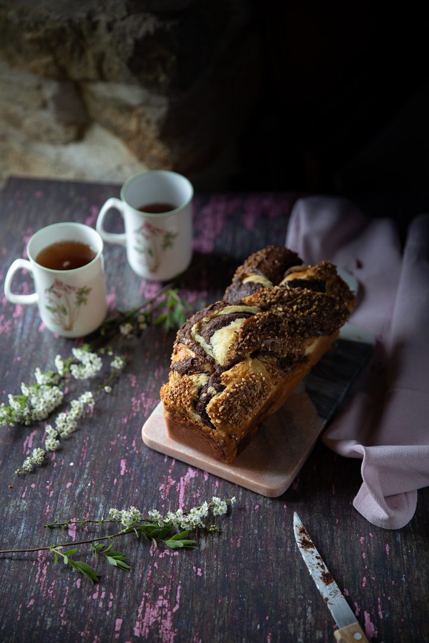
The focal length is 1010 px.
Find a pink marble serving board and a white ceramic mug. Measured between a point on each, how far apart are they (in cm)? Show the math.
Pink marble serving board: at (282, 426), depth ≈ 89.3 cm
White ceramic mug: at (65, 287), depth ≈ 93.4 cm
Difference in the image plane ≈ 23.4 cm
Depth difference = 93.4 − 89.3 = 4.1 cm
Straight-line distance = √(difference in the image plane² + depth difference²) = √(23.4² + 4.1²) = 23.8 cm
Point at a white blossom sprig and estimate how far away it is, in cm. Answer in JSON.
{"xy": [58, 431], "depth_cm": 90.4}
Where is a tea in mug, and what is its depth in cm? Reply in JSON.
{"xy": [65, 255], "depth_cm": 96.6}
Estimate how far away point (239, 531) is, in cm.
83.7
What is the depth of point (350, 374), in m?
0.94
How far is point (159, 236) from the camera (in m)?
1.00
